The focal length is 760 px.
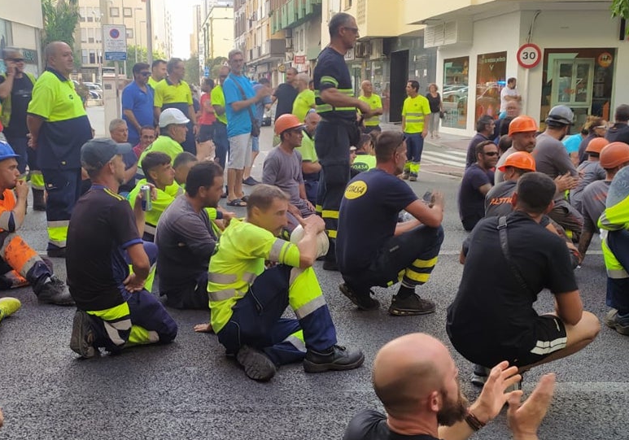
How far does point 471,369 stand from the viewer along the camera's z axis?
4.98 m

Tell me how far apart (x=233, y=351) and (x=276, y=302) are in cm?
49

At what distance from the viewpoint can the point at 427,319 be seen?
20.1ft

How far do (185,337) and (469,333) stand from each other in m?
2.40

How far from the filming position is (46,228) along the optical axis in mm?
9676

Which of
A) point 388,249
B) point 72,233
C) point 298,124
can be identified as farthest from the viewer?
point 298,124

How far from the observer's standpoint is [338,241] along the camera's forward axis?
20.3 ft

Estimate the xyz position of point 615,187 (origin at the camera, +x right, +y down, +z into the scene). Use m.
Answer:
(2.39, -0.26, 6.01)

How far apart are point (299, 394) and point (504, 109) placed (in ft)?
30.8

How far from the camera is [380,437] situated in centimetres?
204

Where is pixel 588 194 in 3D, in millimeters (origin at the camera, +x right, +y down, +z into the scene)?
(2618, -239, 7235)

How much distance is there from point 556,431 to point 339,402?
121 cm

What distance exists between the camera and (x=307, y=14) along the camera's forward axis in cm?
4461

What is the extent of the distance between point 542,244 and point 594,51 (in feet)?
67.3

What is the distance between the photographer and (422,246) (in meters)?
6.02

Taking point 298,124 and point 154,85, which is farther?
point 154,85

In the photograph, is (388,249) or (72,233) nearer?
(72,233)

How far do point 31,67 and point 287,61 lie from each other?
1868 centimetres

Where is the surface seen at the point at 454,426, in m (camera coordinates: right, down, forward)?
(0.43, 0.64, 2.32)

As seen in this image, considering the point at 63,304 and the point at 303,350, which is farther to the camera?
the point at 63,304

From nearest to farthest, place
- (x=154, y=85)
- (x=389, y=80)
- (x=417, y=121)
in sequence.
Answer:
(x=154, y=85) < (x=417, y=121) < (x=389, y=80)

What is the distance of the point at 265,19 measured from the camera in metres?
65.9

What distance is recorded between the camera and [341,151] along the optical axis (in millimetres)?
7735
